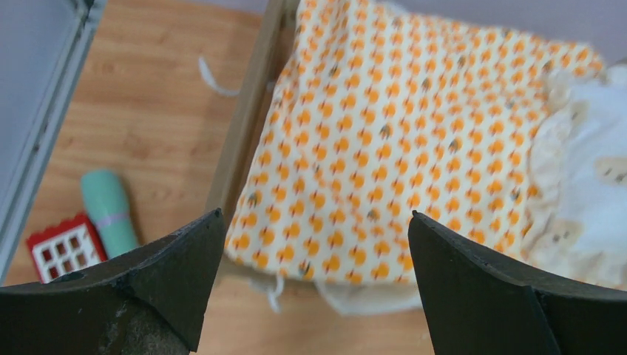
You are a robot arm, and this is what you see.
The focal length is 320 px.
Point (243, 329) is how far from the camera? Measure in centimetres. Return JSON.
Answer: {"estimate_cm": 39.4}
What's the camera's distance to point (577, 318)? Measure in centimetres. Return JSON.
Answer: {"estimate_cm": 5.4}
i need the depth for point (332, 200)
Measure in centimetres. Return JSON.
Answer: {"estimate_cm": 31.9}
